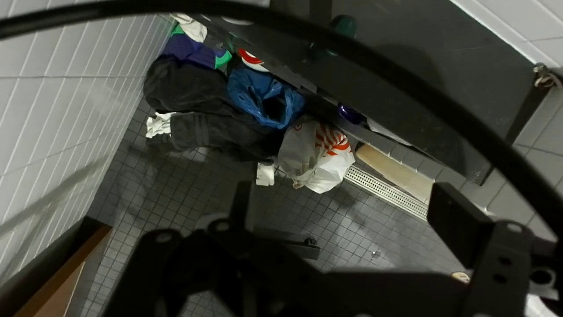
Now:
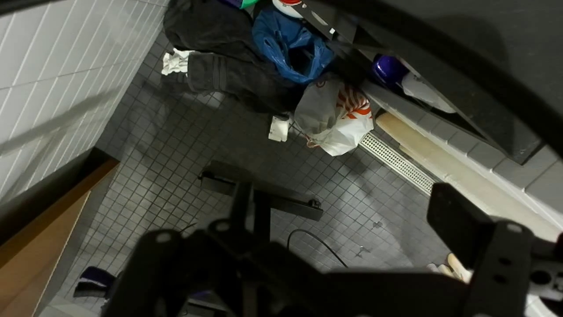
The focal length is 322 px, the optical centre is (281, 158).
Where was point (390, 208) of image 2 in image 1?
[385, 236]
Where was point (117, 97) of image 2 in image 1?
[105, 164]
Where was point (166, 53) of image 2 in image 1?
[149, 118]
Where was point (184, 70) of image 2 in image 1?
[168, 131]
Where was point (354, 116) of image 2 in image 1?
[334, 152]
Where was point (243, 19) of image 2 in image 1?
[217, 78]
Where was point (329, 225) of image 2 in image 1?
[328, 262]
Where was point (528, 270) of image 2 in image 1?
on the gripper
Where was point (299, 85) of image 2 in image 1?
[278, 130]
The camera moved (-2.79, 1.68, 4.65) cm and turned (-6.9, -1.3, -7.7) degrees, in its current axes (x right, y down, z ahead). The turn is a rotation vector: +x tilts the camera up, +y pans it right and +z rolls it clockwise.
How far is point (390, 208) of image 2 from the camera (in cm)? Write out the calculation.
Match in image 1: (385, 236)
Lens distortion: small
Without the rotation = (385, 236) rotated by (6.9, 1.3, 7.7) degrees = (382, 210)
Shift in x = 382 − 390 = -8 px, too small to triangulate
Estimated depth ≈ 171.5 cm
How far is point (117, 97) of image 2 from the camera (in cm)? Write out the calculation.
Match in image 1: (105, 164)
Lens distortion: small
Without the rotation = (105, 164) rotated by (6.9, 1.3, 7.7) degrees = (116, 102)
Shift in y = 102 − 97 = 5 px, too small to triangulate
Estimated depth ≈ 137.6 cm
